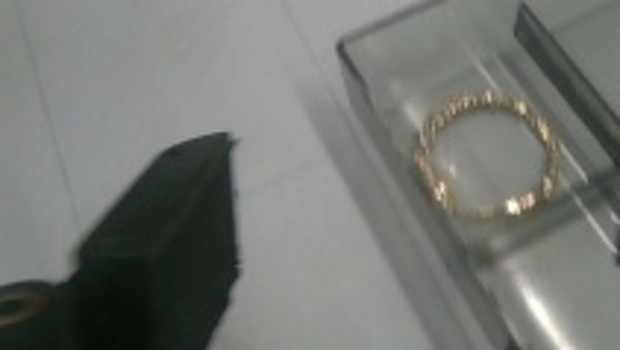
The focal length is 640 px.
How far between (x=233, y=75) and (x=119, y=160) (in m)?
0.05

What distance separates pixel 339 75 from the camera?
218 millimetres

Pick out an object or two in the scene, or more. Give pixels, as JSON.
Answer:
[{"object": "gold ring", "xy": [489, 151]}]

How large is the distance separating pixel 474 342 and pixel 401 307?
2.2 cm

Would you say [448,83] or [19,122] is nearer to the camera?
[448,83]

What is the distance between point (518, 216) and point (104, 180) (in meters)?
0.13

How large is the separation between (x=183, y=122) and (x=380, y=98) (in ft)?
0.22

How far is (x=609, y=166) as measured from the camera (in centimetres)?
18.2

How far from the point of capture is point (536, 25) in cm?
18.7

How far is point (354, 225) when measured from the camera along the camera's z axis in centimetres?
19.5

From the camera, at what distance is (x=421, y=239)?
19.0 cm

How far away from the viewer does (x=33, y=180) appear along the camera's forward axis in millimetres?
220

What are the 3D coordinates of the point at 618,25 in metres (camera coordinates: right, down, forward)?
(0.105, -0.051, 0.205)

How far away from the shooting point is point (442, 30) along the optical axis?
185mm

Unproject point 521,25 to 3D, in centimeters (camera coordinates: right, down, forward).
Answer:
(6.7, -4.7, 19.5)

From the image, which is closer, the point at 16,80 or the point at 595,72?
the point at 595,72

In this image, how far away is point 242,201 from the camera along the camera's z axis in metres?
0.20

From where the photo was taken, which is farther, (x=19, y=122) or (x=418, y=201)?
(x=19, y=122)
